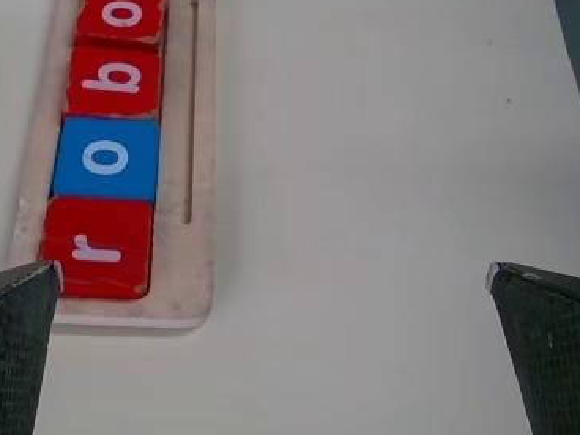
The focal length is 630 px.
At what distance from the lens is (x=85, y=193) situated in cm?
18.1

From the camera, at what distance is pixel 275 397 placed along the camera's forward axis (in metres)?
0.169

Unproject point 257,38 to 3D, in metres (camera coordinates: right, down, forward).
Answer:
(-0.013, -0.068, 0.240)

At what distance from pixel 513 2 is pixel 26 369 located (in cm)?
26.6

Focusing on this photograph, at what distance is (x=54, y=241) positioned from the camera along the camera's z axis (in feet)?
0.559

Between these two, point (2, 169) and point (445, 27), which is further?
point (445, 27)

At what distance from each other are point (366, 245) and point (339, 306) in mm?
24

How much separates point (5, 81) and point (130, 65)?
4.2cm

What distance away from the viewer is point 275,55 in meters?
0.236

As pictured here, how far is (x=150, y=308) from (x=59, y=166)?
5.3 centimetres

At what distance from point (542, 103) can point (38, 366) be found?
223mm

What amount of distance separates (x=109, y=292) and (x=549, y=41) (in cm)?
21.0

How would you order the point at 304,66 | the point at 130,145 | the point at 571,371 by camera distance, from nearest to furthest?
the point at 571,371 → the point at 130,145 → the point at 304,66

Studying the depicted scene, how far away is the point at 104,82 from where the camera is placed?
0.666 feet

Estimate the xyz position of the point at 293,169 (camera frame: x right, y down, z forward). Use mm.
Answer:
(1, -16, 211)

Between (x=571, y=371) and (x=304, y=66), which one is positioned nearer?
(x=571, y=371)

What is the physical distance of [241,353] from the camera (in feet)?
0.571

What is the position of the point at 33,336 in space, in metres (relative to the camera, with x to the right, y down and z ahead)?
(-0.036, 0.017, 0.085)

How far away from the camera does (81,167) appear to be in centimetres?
18.5

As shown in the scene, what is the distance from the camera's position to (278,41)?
0.790 ft

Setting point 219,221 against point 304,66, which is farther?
point 304,66

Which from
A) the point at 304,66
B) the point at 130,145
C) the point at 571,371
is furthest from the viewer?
the point at 304,66

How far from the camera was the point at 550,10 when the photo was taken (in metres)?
0.285
